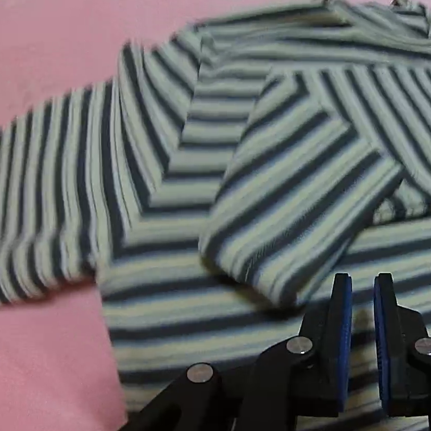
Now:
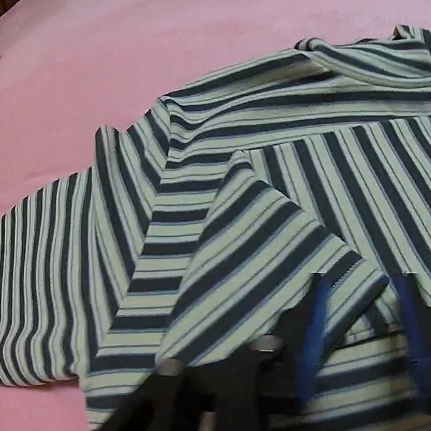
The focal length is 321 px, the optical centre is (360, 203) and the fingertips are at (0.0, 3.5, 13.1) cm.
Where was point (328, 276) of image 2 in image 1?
[359, 166]
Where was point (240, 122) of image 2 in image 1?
[269, 51]
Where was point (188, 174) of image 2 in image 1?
[223, 86]
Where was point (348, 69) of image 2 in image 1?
[361, 23]
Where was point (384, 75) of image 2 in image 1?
[388, 32]
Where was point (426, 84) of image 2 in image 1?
[421, 45]
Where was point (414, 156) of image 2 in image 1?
[414, 96]
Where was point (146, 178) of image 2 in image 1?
[176, 89]
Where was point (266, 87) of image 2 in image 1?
[289, 26]
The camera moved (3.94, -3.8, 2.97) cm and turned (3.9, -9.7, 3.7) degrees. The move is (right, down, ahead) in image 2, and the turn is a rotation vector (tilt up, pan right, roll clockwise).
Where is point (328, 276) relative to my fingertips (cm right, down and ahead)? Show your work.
In image 1: (359, 166)
Lens distortion: small
Corrected for the turn = (359, 166) rotated by (-3.9, 9.7, -3.7) degrees = (412, 186)
Shift in y = 186 - 276 = -90 px
Pixels from centre = 186 - 203 = -17 px
Depth = (focal length * move down - pixels from centre * move ahead) / shift = (321 * (-3.8) - (-17) * 2.97) / (-90) = (-1219.8 - (-50.49)) / (-90) = -1169.31 / (-90) = 13.0 cm
Right of the camera = (x - centre x) * depth / focal length = (328 - 360) * 13.0 / 321 = -1.3 cm
Down from the camera = (y - centre y) * depth / focal length = (276 - 203) * 13.0 / 321 = 3.0 cm
From the fingertips = (right, down, depth) - fingertips = (-1.3, 3.0, 13.0) - (0.0, 3.5, 13.1) = (-1.3, -0.5, -0.1) cm
Between the fingers? yes
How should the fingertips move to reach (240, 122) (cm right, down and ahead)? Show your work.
In image 1: (269, 51)
Lens distortion: noticeable, but triangulation still works here
Corrected for the turn = (269, 51) rotated by (-3.9, 9.7, -3.7) degrees = (319, 86)
Shift in x = 319 - 240 = 79 px
Pixels from centre = 319 - 360 = -41 px
Depth = (focal length * move right - pixels from centre * move ahead) / shift = (321 * 3.94 - (-41) * 2.97) / 79 = (1264.74 - (-121.77)) / 79 = 1386.51 / 79 = 17.6 cm
Right of the camera ≈ -7.0 cm
Down from the camera ≈ -4.7 cm
From the fingertips = (right, down, depth) - fingertips = (-7.0, -4.7, 17.6) - (0.0, 3.5, 13.1) = (-7.0, -8.2, 4.5) cm
Between the fingers? no
